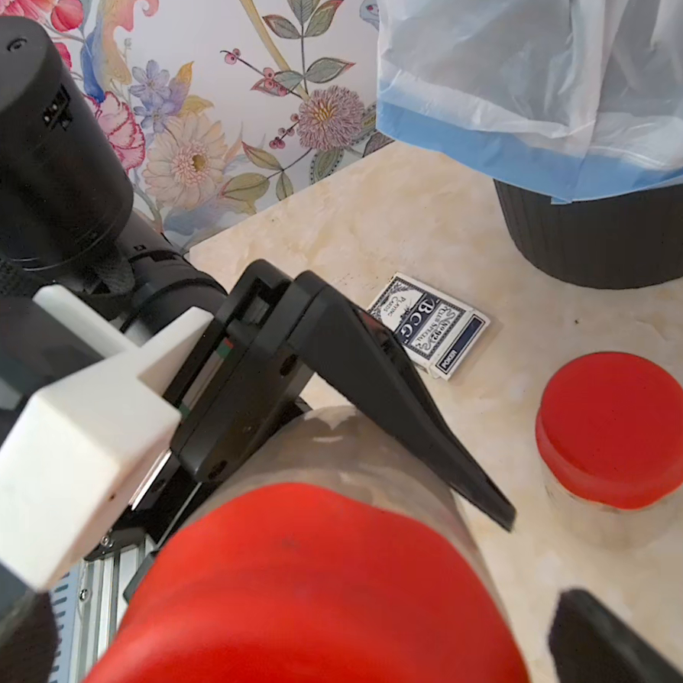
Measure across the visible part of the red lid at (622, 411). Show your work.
Real span ≈ 7.1 cm
Endpoints: (597, 501), (638, 356)
Span in pixels = sqrt((638 - 597)^2 + (501 - 356)^2) = 151 px
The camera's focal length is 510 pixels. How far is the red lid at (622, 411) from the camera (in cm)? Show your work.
Distance from the camera = focal length * real span / span in pixels = 510 * 7.1 / 151 = 24.0 cm
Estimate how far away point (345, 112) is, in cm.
66.8
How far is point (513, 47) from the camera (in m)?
0.260
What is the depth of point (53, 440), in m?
0.084
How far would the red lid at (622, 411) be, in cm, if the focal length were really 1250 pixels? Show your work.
Distance from the camera = focal length * real span / span in pixels = 1250 * 7.1 / 151 = 58.8 cm
